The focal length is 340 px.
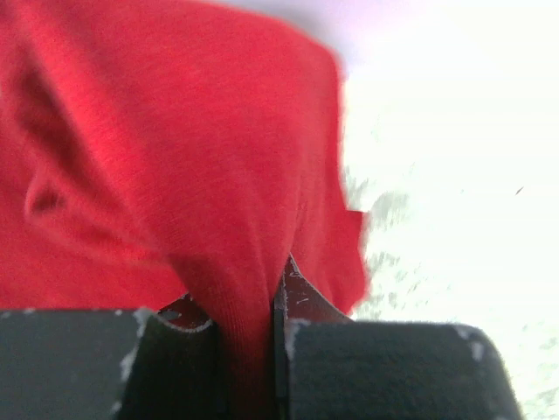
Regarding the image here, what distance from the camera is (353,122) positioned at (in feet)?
1.039

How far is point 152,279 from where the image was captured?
0.736ft

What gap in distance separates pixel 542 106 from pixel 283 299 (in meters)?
0.371

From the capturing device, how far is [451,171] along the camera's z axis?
1.067ft

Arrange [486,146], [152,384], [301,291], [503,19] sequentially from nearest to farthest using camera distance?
[152,384] < [301,291] < [503,19] < [486,146]

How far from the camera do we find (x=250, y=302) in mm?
87

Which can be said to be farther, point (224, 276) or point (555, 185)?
point (555, 185)

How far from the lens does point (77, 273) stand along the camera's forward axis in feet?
0.746

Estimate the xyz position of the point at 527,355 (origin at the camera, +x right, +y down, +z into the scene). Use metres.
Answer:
(0.251, 0.144, 0.340)

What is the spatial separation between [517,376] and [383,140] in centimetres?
27.4

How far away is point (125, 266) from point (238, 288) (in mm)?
159

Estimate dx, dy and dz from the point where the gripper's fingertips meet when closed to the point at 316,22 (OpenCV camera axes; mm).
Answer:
(35, -161, 107)

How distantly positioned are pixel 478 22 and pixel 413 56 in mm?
52

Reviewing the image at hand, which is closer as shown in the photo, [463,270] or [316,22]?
[316,22]

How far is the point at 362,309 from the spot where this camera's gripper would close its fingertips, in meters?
0.211

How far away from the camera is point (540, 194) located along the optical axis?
332 mm

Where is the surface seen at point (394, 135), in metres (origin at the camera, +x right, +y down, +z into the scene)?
(0.109, -0.072, 0.320)

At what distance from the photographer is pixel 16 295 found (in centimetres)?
22.4

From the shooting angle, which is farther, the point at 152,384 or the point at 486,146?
the point at 486,146

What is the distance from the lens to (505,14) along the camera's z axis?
24.0cm

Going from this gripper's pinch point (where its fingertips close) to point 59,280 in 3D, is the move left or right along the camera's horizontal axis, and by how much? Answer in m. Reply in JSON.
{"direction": "left", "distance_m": 0.141}

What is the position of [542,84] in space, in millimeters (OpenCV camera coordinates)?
(241, -116, 307)

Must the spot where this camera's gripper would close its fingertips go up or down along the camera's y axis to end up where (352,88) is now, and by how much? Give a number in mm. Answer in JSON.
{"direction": "up", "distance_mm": 131}

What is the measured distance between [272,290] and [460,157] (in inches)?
11.81

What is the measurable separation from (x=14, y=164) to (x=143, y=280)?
0.370ft

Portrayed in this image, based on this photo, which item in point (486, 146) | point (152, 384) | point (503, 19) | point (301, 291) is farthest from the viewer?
point (486, 146)

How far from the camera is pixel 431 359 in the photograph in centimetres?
3.1
